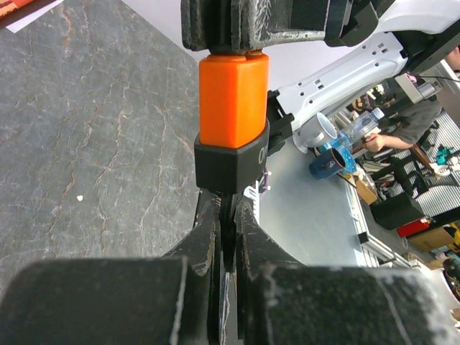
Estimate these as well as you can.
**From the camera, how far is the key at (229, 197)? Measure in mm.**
105mm

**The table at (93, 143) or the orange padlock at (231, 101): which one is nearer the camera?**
the orange padlock

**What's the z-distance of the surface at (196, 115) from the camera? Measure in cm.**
55.3cm

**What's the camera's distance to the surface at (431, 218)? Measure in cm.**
370.3cm

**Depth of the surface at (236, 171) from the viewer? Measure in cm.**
9.0cm

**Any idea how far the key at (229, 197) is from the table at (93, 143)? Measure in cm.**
31.9cm

